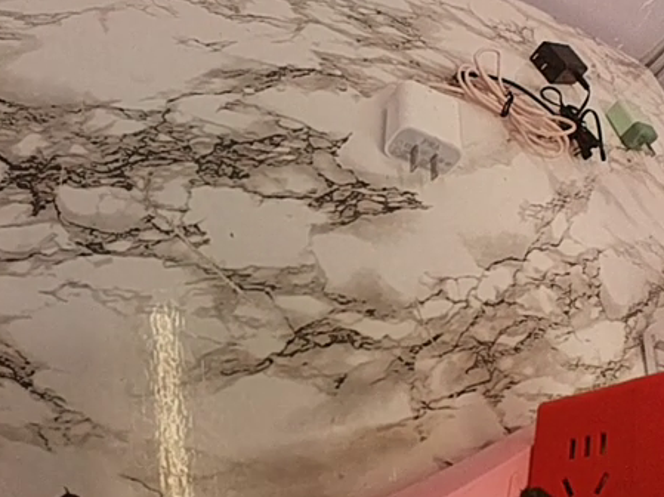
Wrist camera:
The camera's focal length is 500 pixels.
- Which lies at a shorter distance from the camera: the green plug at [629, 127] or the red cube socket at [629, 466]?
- the red cube socket
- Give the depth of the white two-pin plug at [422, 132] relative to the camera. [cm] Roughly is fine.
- 26 cm
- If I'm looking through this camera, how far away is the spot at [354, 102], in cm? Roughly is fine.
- 29 cm
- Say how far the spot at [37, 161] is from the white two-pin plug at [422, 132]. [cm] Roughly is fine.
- 19 cm
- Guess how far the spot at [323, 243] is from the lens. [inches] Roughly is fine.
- 9 in
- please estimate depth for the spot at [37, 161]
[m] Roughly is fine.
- 0.19 m
